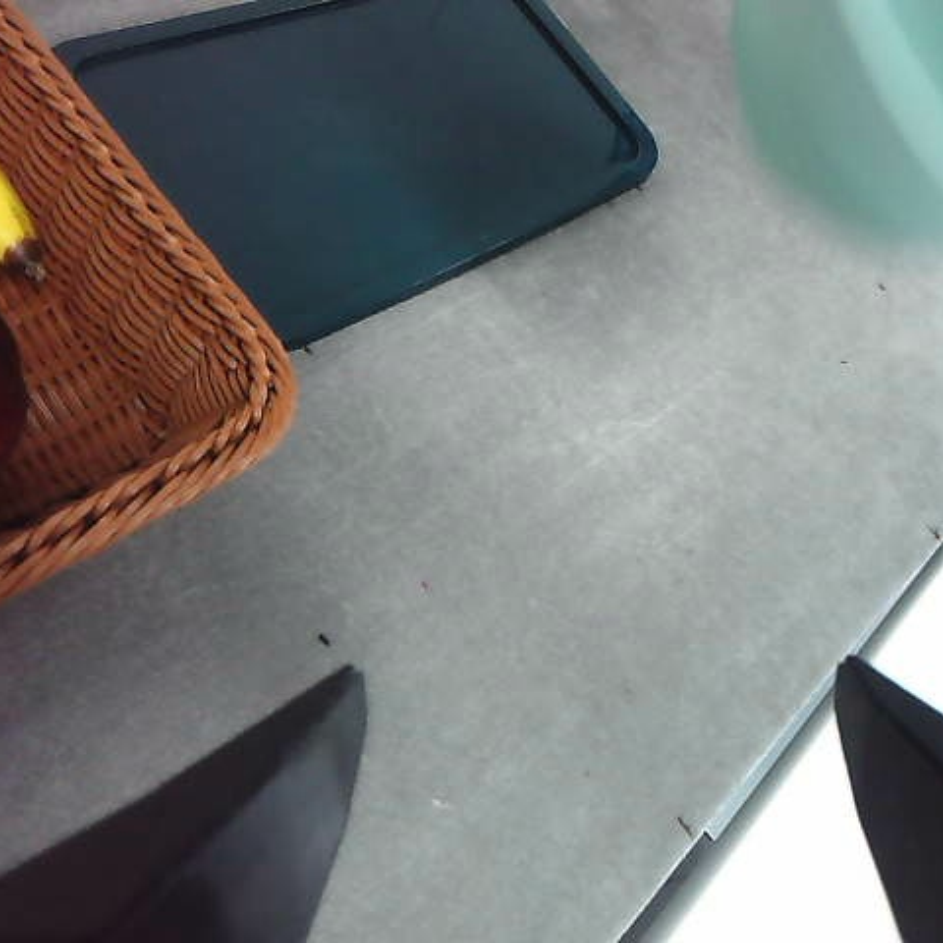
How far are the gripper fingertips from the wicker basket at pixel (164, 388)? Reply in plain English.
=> About 26.5 cm straight-line.
